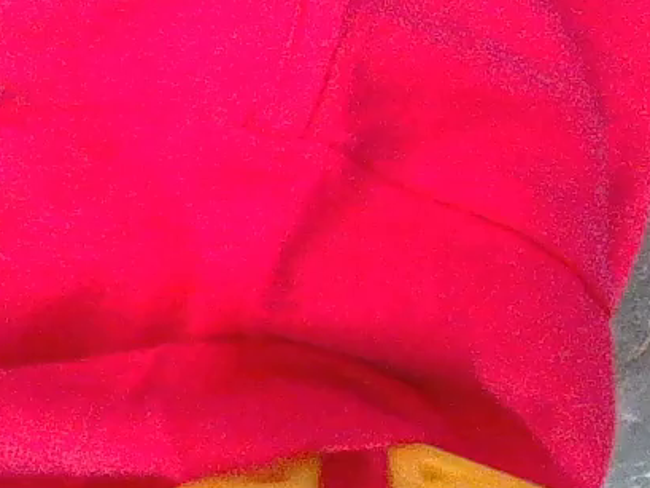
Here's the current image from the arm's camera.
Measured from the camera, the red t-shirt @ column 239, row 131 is 5 inches away.
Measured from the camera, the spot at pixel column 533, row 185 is 5 inches away.
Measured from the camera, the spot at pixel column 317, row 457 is 3 inches away.
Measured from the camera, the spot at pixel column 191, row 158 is 5 inches away.
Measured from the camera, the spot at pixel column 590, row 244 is 5 inches away.
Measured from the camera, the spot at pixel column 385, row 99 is 5 inches away.
